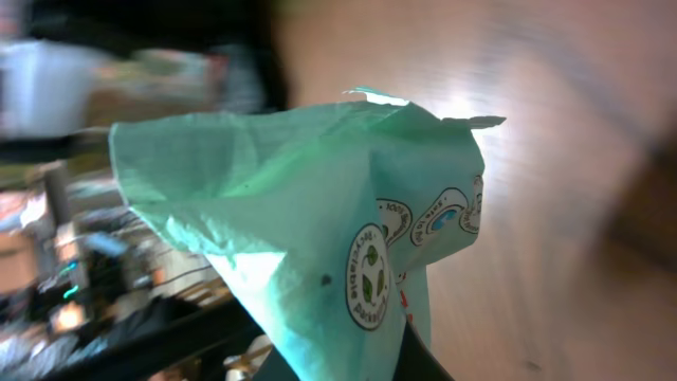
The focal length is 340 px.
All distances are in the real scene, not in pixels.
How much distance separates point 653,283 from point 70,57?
369 mm

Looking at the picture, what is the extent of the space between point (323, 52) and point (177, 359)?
0.23 m

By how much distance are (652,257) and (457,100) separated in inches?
4.41

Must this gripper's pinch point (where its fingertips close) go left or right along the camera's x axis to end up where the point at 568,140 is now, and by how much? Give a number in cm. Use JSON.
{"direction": "right", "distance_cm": 10.7}

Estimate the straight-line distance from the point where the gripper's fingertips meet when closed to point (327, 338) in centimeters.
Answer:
3.6

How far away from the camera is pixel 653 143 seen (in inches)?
5.39

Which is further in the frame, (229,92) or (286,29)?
(229,92)

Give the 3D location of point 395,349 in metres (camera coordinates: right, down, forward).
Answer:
(0.010, 0.028, 0.060)

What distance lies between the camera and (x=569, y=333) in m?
0.17

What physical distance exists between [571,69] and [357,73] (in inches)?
4.94

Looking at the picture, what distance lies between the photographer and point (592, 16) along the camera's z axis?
0.14m

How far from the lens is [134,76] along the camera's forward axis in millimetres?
287

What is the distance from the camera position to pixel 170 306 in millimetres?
1065

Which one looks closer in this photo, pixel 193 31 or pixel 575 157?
pixel 575 157

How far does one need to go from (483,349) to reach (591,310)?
0.07 metres

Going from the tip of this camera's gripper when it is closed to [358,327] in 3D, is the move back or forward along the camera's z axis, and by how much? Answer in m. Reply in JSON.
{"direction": "back", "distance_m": 0.033}

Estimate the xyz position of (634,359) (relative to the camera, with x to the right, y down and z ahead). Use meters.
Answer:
(0.134, 0.076, 0.153)

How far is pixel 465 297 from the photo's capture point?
205 mm

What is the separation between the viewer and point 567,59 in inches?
5.98

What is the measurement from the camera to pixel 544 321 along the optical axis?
17.7 centimetres

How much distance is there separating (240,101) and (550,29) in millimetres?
232

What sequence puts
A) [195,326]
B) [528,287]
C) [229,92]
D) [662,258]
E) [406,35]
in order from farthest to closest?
[229,92] → [195,326] → [406,35] → [528,287] → [662,258]

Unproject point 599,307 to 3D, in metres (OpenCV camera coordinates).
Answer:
(0.123, 0.055, 0.159)

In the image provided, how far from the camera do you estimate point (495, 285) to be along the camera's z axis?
0.19 m

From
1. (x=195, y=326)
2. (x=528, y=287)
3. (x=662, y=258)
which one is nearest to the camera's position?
(x=662, y=258)

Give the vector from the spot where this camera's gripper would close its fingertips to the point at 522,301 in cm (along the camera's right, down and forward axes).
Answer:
(10.0, 2.5, 8.8)

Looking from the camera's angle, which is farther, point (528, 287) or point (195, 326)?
point (195, 326)
